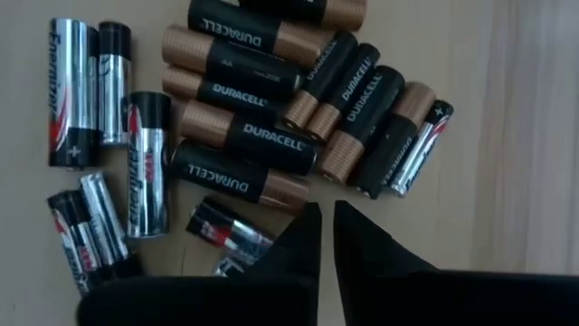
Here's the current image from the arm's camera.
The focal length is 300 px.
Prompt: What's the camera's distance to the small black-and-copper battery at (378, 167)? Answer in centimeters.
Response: 11 centimeters

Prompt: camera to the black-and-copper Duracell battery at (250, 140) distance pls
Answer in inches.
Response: 4 inches

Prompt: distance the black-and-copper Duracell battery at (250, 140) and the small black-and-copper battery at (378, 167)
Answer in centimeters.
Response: 5 centimeters

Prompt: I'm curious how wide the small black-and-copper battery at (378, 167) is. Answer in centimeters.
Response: 1 centimeter

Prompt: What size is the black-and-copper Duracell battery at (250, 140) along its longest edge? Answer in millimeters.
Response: 50 millimeters

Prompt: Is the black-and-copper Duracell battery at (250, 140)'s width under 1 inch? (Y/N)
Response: Y

